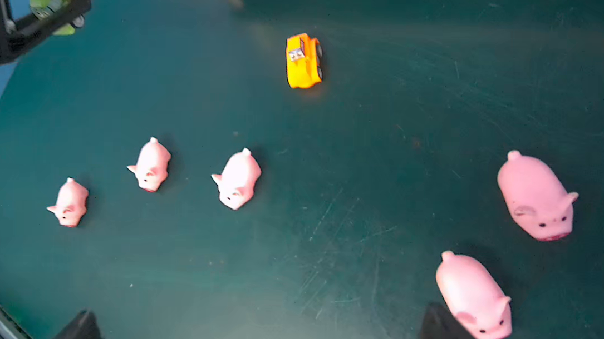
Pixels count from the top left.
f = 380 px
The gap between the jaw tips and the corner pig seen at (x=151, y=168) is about 0.305 m.
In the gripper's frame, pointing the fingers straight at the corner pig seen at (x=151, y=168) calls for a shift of 0.095 m left and 0.129 m down.
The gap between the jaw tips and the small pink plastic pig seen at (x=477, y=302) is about 0.189 m.
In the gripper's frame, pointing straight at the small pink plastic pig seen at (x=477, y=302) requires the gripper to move down.
